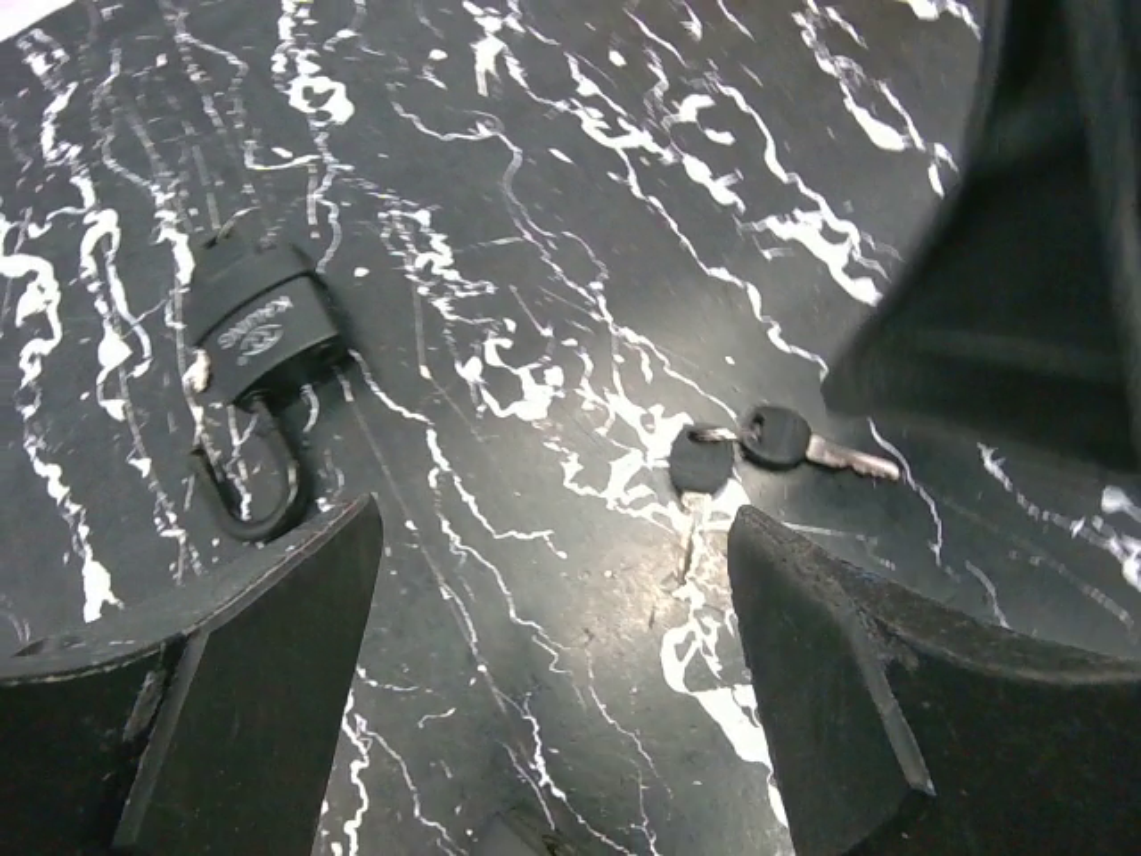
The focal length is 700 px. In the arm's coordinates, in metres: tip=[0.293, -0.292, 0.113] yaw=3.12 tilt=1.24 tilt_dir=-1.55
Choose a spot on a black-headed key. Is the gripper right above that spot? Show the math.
Black-headed key: pixel (778, 441)
Where the gripper would land: (594, 591)
Gap right in the image: about 0.067 m
Gap up in the image: about 0.050 m
Image right, in the arm's axes = (cos(yaw), sin(yaw)) = (cos(3.12), sin(3.12)) = (-1.000, 0.022)
Image up, in the arm's axes = (-sin(yaw), cos(yaw)) = (-0.022, -1.000)
Move = gap right * image right + gap up * image up = 0.067 * (-1.000, 0.022) + 0.050 * (-0.022, -1.000) = (-0.068, -0.049) m
New position = tip + move = (0.293, -0.292) + (-0.068, -0.049) = (0.225, -0.341) m
Distance to move = sqrt((-0.068)^2 + (-0.049)^2) = 0.084 m
Lined up (within 0.02 m)? 0.084 >= 0.02, so no
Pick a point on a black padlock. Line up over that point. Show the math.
Black padlock: pixel (259, 312)
Where the gripper would land: (594, 591)
Gap right in the image: about -0.127 m
Gap up in the image: about 0.105 m
Image right, in the arm's axes = (cos(yaw), sin(yaw)) = (cos(3.12), sin(3.12)) = (-1.000, 0.022)
Image up, in the arm's axes = (-sin(yaw), cos(yaw)) = (-0.022, -1.000)
Move = gap right * image right + gap up * image up = -0.127 * (-1.000, 0.022) + 0.105 * (-0.022, -1.000) = (0.125, -0.108) m
New position = tip + move = (0.293, -0.292) + (0.125, -0.108) = (0.418, -0.400) m
Distance to move = sqrt(0.125^2 + (-0.108)^2) = 0.165 m
Already lined up (within 0.02 m)? 0.165 >= 0.02, so no
